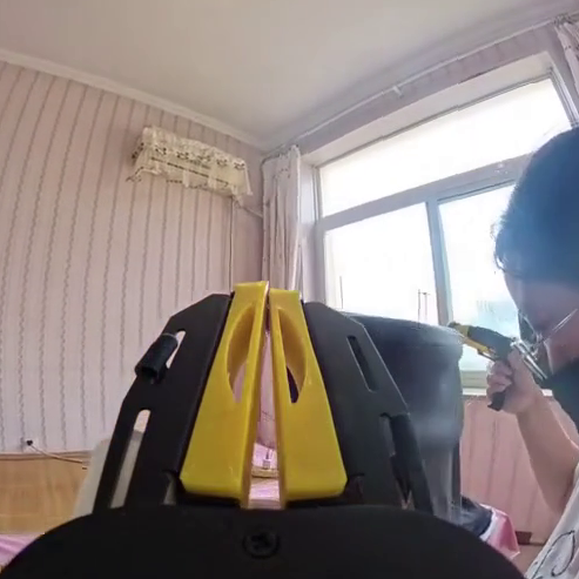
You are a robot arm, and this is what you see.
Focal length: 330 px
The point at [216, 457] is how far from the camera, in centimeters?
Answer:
7 centimeters.
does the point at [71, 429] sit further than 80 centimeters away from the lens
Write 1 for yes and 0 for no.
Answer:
1
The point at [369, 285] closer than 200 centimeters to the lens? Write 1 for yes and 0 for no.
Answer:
0
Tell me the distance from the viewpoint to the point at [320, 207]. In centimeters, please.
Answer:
About 321 centimeters from the camera.
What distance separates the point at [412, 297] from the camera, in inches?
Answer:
Somewhere near 100 inches.
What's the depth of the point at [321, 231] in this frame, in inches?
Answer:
Approximately 125 inches.
